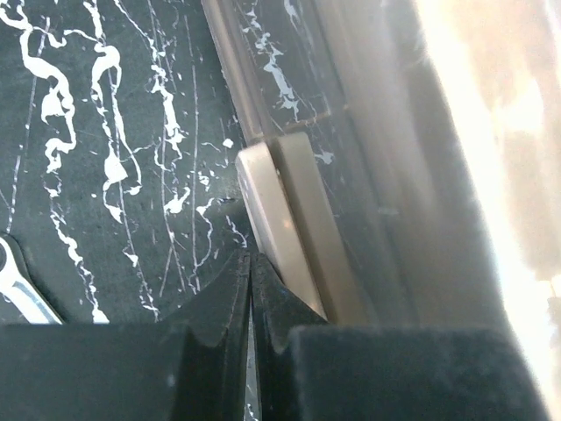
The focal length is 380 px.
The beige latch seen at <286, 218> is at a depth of 136 mm.
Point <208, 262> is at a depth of 258 mm.
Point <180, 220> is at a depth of 257 mm.
